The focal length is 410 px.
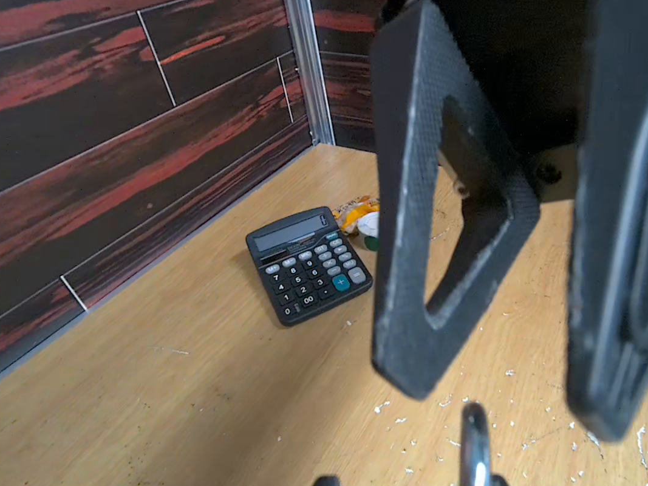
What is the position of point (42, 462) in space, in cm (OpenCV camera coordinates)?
(-25.0, 18.9, 42.5)

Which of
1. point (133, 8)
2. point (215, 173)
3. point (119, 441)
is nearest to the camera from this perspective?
point (119, 441)

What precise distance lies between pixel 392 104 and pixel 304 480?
33.6 centimetres

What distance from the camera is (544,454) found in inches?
12.04

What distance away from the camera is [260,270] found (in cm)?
53.3

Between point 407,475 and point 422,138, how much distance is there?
0.318m

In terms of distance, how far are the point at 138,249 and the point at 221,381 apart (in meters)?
0.277

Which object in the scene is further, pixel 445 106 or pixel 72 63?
pixel 72 63

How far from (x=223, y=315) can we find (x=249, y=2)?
0.477 metres

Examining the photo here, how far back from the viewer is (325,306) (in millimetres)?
483

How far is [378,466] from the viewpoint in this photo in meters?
0.336

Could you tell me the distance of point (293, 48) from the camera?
2.641 feet

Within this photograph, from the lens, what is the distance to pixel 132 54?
585mm

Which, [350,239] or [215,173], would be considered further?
[215,173]

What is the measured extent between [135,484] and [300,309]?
0.209 meters

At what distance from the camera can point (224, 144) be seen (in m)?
0.723

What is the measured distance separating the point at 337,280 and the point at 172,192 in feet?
1.005

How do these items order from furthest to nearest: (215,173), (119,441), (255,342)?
(215,173) → (255,342) → (119,441)

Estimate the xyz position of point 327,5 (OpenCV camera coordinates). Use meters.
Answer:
(0.015, -0.381, 0.743)

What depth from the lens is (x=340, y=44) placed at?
76.6cm

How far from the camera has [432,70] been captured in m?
0.088

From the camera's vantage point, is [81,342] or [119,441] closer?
[119,441]

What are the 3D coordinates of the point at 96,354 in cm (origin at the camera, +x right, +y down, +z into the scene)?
(-24.8, 12.0, 51.7)
